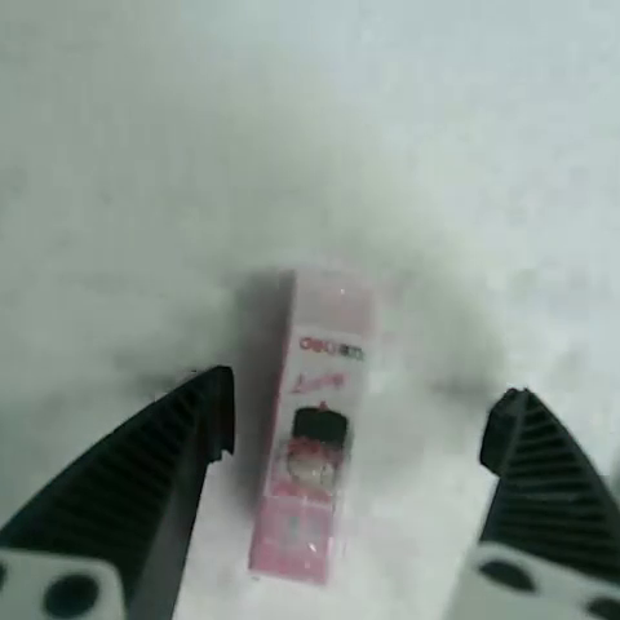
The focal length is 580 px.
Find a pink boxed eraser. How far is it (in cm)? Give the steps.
Position in the image: (323, 384)
Opposite edges: (290, 577), (339, 274)
Span in pixels = √((339 − 290)² + (577 − 274)²) = 307 px
True span ≈ 6.5 cm
Depth = focal length × true span / span in pixels = 580 × 6.5 / 307 = 12.3 cm
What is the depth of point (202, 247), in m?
0.123
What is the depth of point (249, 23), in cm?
11.4
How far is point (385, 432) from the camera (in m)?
0.133
